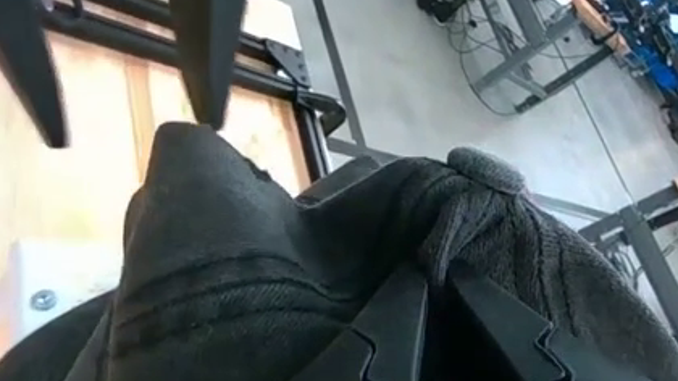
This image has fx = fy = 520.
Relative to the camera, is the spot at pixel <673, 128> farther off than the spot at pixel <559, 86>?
yes
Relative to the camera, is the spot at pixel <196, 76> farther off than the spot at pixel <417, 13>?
no
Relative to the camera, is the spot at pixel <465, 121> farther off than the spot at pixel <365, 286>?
yes
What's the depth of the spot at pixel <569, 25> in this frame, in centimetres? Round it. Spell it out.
three hundred eighteen centimetres
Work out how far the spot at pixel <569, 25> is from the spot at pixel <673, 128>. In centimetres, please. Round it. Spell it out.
two hundred twenty-eight centimetres
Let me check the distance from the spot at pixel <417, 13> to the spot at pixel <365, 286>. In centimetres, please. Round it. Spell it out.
three hundred fifty-two centimetres
